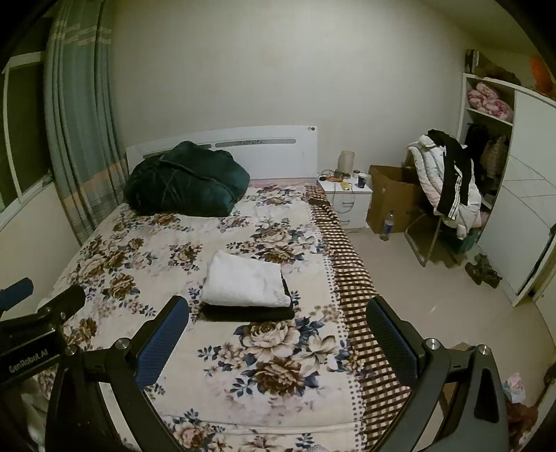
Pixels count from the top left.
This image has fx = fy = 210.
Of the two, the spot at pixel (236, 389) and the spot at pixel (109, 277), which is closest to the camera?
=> The spot at pixel (236, 389)
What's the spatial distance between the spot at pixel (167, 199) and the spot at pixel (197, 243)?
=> Approx. 0.42m
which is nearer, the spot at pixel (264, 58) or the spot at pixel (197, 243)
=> The spot at pixel (197, 243)
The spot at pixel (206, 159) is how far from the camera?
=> Approx. 1.39m
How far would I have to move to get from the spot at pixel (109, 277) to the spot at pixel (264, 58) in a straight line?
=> Approx. 1.80m
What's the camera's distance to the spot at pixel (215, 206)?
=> Approx. 1.24m
